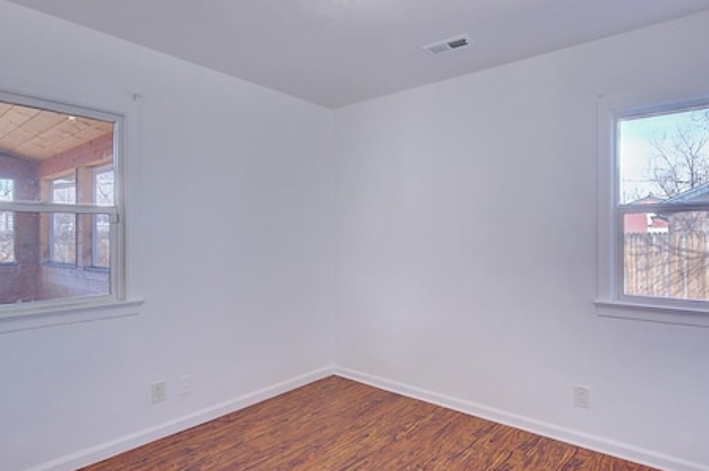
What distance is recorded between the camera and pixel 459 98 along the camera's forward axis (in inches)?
131

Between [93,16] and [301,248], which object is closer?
[93,16]

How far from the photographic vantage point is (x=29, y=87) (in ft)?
8.29

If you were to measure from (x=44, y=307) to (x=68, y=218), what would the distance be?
54cm

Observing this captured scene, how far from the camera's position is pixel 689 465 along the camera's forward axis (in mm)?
2201

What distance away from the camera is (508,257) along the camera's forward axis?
3005mm

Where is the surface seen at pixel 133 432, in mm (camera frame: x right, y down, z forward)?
(-1427, 1289, 2821)

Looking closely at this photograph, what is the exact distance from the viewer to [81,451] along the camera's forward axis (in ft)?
8.52

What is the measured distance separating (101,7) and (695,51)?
10.6 ft

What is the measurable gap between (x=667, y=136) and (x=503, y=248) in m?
1.18

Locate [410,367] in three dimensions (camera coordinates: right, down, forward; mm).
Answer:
(491, 1147, 3594)

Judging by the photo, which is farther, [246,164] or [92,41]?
[246,164]

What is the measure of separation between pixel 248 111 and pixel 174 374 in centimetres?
206

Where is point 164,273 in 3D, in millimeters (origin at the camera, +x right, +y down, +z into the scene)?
(-1283, 270, 3028)

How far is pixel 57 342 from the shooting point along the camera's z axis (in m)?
2.57

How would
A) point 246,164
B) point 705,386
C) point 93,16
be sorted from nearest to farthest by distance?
point 705,386, point 93,16, point 246,164

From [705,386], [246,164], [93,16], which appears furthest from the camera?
[246,164]

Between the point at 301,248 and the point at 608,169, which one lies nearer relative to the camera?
the point at 608,169

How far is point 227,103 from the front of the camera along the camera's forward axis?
341cm

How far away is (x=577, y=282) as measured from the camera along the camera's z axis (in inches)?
105

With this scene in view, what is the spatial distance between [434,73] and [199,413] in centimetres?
305

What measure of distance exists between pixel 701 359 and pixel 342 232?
9.62ft

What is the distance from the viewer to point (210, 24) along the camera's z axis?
263cm
